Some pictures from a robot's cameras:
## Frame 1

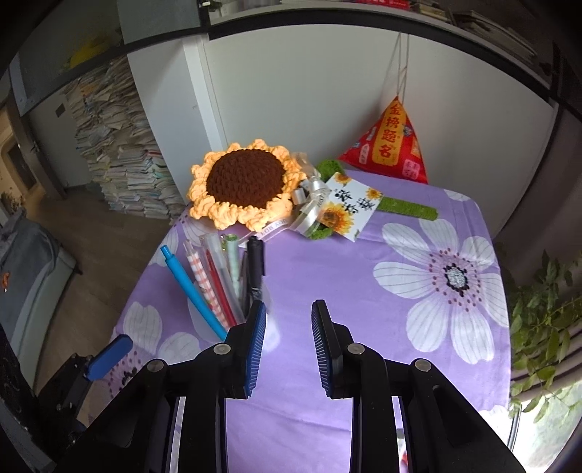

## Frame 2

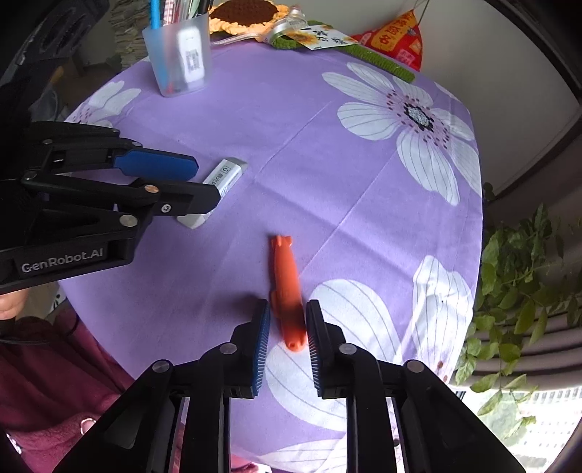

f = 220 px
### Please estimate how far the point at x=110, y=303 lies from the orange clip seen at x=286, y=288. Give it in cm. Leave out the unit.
12.2

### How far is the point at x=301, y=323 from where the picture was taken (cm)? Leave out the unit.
12.0

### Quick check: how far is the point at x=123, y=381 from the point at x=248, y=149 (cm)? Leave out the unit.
19.5

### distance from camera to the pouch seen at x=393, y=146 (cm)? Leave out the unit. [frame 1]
40.5

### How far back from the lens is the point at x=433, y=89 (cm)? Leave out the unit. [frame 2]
26.4

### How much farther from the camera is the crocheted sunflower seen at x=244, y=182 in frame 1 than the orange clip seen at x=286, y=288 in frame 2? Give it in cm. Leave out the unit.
18.8

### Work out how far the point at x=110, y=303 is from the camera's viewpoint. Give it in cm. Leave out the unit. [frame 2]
11.5

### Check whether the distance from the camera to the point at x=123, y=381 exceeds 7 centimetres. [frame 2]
Yep

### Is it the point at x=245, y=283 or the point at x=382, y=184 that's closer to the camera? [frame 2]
point at x=245, y=283

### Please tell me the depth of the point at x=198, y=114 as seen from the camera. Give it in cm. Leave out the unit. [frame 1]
52.1

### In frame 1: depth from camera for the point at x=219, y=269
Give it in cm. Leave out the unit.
17.9

